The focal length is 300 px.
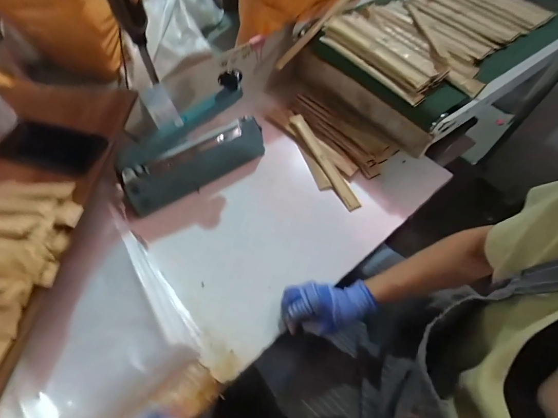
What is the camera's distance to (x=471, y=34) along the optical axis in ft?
2.391

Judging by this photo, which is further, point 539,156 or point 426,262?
point 539,156

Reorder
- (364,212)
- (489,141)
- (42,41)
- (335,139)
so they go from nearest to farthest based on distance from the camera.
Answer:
(364,212), (335,139), (489,141), (42,41)

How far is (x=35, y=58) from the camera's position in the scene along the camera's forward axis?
173.4 centimetres

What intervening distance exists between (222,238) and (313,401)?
336 mm

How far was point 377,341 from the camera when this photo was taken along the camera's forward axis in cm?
52.9

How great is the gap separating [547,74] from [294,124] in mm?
698

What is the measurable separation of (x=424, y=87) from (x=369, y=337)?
0.473 m

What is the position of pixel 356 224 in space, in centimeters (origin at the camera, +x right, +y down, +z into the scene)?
(16.2, 3.2, 61.9)

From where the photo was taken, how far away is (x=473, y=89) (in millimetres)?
571

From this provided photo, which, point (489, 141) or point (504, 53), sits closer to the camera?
point (504, 53)

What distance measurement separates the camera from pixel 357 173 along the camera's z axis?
653mm

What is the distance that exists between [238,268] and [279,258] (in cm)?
9.1

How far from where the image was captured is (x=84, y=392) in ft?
1.329

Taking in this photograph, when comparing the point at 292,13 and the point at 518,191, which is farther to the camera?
the point at 518,191

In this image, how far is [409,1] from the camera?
2.520ft

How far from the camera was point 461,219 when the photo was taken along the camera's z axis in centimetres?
117.9

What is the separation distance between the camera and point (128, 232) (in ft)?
1.764

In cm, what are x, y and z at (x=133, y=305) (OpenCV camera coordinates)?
(-22.1, 14.6, 45.0)

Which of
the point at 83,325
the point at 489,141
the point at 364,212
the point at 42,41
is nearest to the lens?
the point at 83,325

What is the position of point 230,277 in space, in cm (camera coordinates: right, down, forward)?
(-10.3, 14.6, 62.8)

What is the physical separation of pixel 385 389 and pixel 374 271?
0.628ft

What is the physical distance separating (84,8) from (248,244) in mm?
1473
